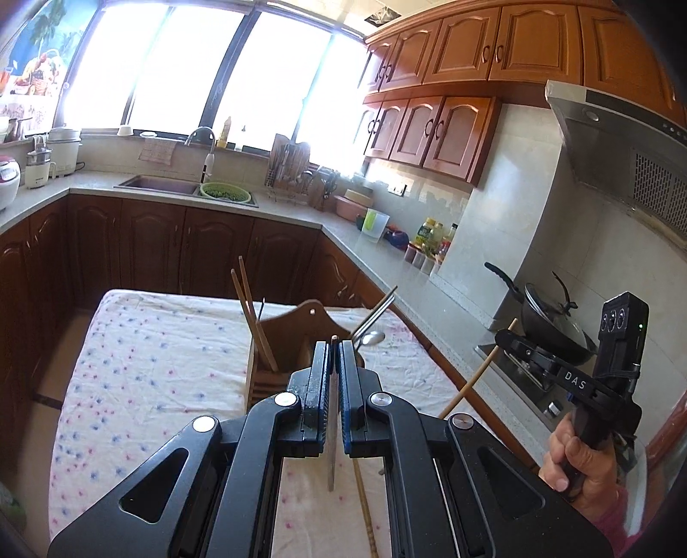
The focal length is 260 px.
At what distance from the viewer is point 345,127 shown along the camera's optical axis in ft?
6.025

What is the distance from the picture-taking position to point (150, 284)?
3.943 ft

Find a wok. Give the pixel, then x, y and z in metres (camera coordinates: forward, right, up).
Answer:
[554,326], at (0.496, 0.580, -0.117)

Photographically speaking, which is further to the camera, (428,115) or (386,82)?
(386,82)

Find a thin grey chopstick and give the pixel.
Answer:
(332,451)

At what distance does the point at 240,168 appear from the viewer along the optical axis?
5.168ft

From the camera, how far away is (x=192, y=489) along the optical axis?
41 millimetres

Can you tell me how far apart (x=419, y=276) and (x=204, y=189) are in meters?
1.227

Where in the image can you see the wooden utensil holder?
(275, 344)

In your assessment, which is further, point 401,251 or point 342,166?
point 342,166

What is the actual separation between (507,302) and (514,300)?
1.55 inches

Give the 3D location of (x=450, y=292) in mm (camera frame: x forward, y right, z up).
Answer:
(1015, 493, -46)

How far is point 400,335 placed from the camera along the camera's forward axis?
71.7 cm

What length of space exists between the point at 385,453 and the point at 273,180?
1.672m

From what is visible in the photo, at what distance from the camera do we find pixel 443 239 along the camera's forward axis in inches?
49.76

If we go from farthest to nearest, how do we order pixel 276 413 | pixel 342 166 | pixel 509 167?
pixel 342 166, pixel 509 167, pixel 276 413

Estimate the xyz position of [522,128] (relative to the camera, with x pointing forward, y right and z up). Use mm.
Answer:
(696, 746, 596)

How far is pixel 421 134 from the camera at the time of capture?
1.147 m

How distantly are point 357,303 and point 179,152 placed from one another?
145.5 centimetres

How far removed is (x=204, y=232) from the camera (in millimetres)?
1203

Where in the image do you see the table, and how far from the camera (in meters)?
(150, 365), 0.350 meters
